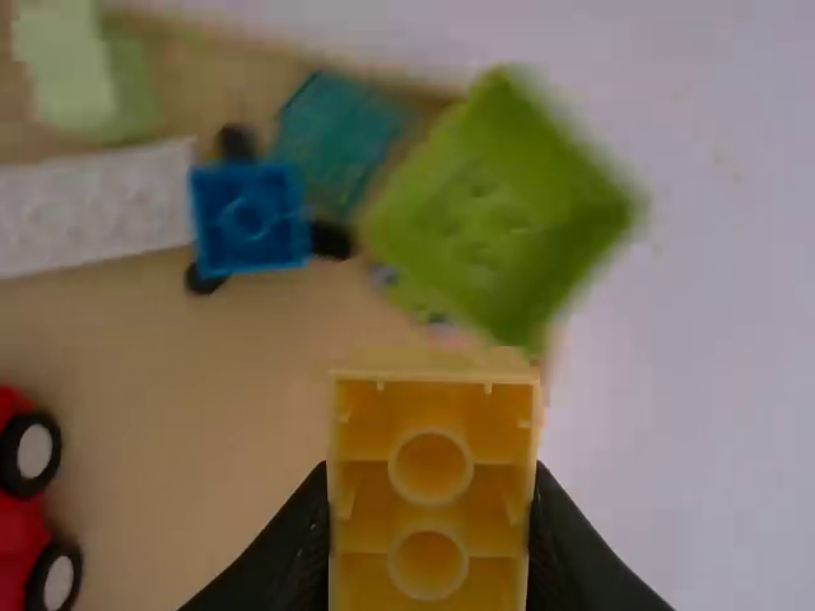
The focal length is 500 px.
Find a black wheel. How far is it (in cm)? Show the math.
Position in the image: (29, 438)
Edge pixels: (31, 413), (31, 497)
Span in pixels = 497 - 413 = 84 px
Physical span ≈ 2.9 cm
Distance = focal length × physical span / span in pixels = 500 × 2.9 / 84 = 17.3 cm
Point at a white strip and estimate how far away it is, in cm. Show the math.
Position in the image: (89, 209)
Edge pixels: (88, 156), (104, 259)
Span in pixels = √((104 - 88)² + (259 - 156)²) = 104 px
Physical span ≈ 3.5 cm
Distance = focal length × physical span / span in pixels = 500 × 3.5 / 104 = 16.8 cm
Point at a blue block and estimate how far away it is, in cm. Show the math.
Position in the image: (250, 219)
Edge pixels: (193, 223), (306, 212)
Span in pixels = √((306 - 193)² + (223 - 212)²) = 114 px
Physical span ≈ 3.5 cm
Distance = focal length × physical span / span in pixels = 500 × 3.5 / 114 = 15.4 cm
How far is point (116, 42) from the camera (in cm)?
16.1
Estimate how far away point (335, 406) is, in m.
0.07
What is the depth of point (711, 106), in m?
0.20
